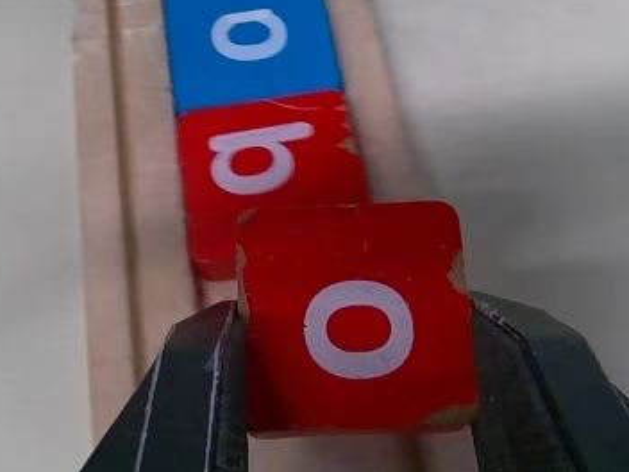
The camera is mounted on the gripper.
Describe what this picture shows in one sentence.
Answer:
A gripper with dark fingers holds a red block marked with a white letter o above a wooden holder containing a red block and a blue block that also have white letters.
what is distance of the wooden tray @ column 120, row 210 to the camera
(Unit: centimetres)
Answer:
Its depth is about 12.5 cm.
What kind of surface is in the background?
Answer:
The background is a plain, pale grey or whitish surface.
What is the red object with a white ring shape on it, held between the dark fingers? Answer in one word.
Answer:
Block
